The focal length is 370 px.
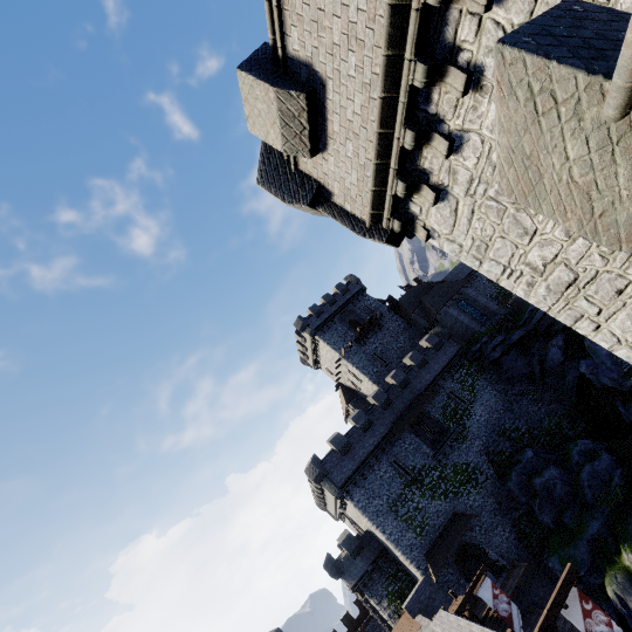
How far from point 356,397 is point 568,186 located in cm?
4836

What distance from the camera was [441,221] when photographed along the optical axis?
285 inches

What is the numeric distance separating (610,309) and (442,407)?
110ft

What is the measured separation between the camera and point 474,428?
117ft

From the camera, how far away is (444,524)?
103ft

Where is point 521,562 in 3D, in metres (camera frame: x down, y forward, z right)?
(20.01, 29.45, 16.79)

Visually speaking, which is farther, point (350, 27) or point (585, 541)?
point (585, 541)

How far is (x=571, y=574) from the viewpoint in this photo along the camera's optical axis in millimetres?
12931

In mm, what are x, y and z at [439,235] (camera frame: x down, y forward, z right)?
(-1638, 7511, 2557)

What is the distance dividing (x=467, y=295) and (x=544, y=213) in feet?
144

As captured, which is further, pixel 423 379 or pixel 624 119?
pixel 423 379

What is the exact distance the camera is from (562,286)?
613cm

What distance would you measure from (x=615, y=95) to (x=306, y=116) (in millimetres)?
5884

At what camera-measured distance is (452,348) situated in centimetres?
4019

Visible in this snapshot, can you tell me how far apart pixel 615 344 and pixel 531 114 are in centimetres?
500

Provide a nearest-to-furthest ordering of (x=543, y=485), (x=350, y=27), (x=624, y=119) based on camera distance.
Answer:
(x=624, y=119) < (x=350, y=27) < (x=543, y=485)

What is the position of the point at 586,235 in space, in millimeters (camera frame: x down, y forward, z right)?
(-742, 3314, 2522)

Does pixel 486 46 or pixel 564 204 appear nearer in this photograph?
pixel 564 204

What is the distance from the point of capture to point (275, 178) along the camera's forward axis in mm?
9407

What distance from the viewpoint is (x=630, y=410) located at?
28.4 m

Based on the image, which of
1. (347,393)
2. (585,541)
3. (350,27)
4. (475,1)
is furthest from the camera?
(347,393)

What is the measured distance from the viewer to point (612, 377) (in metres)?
29.3

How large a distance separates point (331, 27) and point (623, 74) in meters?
5.21
